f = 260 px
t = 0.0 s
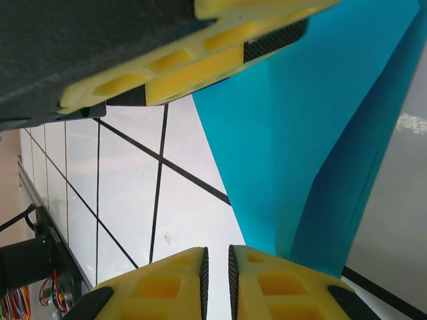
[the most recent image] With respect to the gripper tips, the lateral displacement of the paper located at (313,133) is 3.3 cm to the right.
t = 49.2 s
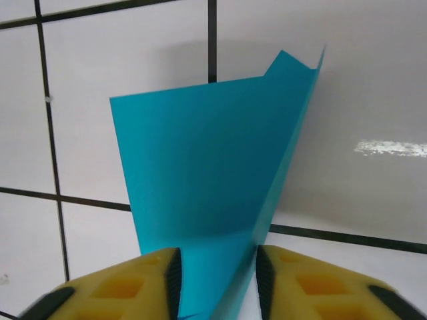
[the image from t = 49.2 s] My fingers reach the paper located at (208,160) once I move 0.4 cm to the left, 2.9 cm up and 2.0 cm forward.
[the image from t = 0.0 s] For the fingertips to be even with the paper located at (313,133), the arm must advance 1.8 cm.
